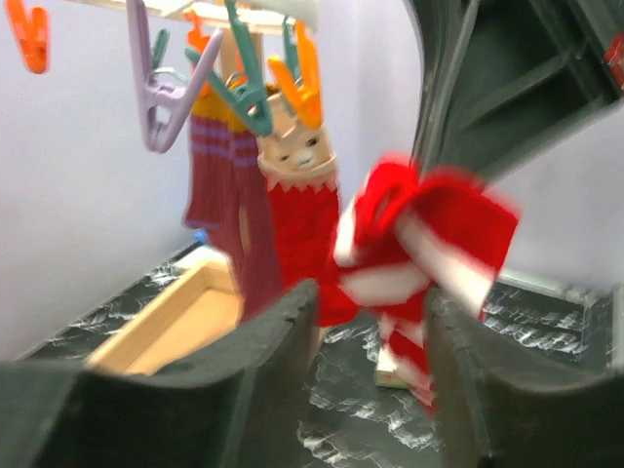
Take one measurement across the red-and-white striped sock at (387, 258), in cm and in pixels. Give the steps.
Physical span ≈ 5.5 cm
Endpoints: (336, 230), (480, 309)
Apparent span = √((480 − 336)² + (309 − 230)²) = 164 px
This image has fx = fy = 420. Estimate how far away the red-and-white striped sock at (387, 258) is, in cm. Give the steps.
Distance = focal length × physical span / apparent span = 420 × 5.5 / 164 = 14.1 cm
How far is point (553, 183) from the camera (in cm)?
67.8
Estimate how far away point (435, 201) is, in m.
0.13
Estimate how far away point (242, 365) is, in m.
0.08
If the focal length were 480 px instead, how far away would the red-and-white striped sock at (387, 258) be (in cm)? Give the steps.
Distance = focal length × physical span / apparent span = 480 × 5.5 / 164 = 16.1 cm
